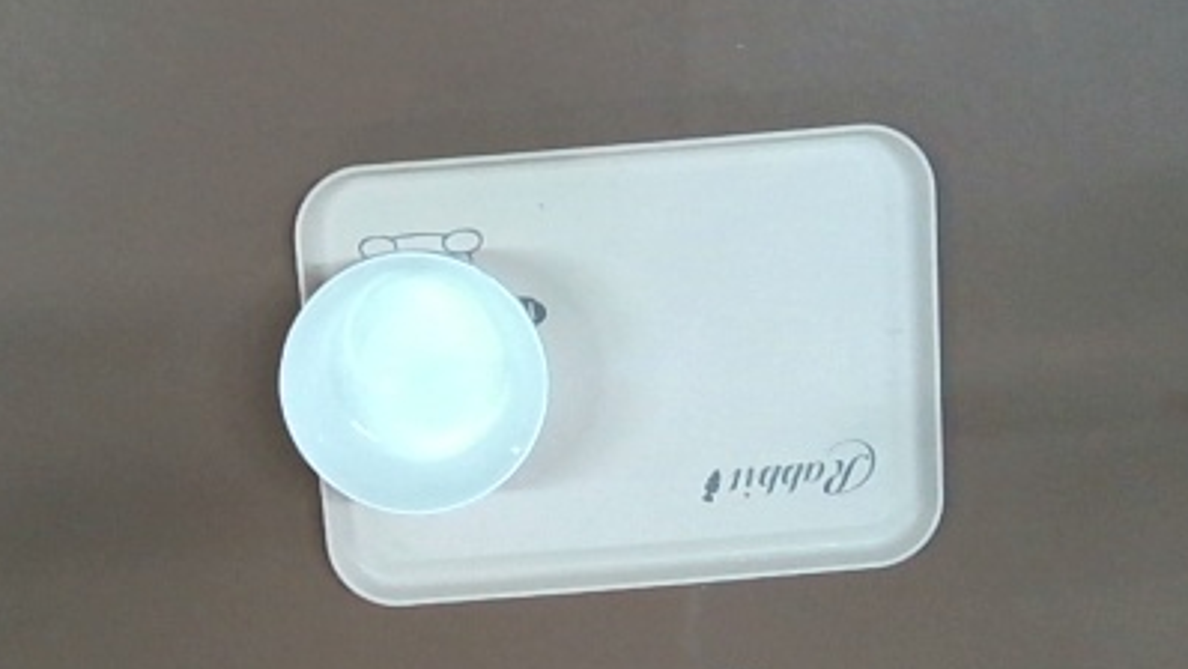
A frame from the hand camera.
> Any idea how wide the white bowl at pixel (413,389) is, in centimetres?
Probably around 12 cm.
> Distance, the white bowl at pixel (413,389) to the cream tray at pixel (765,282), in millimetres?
178 mm
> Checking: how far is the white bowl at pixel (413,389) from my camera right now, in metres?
It's about 0.55 m away.
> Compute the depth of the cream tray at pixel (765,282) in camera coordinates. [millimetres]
Its depth is about 561 mm.
